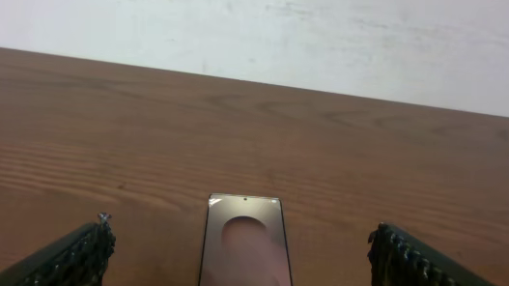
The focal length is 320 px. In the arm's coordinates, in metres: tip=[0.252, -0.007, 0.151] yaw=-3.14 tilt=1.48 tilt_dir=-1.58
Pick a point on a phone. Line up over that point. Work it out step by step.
Phone: at (244, 275)
Spot straight below the gripper: below the image
Gap right in the image ≈ 0.026 m
Gap up in the image ≈ 0.098 m
Image right, in the arm's axes = (cos(yaw), sin(yaw)) = (cos(-3.14), sin(-3.14)) = (-1.000, -0.002)
Image up, in the arm's axes = (-sin(yaw), cos(yaw)) = (0.002, -1.000)
Move = gap right · image right + gap up · image up = 0.026 · (-1.000, -0.002) + 0.098 · (0.002, -1.000) = (-0.026, -0.098) m
Target = tip + move = (0.252, -0.007) + (-0.026, -0.098) = (0.226, -0.105) m
Distance to move = √((-0.026)² + (-0.098)²) = 0.101 m
Lined up to begin with (within 0.02 m)? 0.101 ≥ 0.02, so no
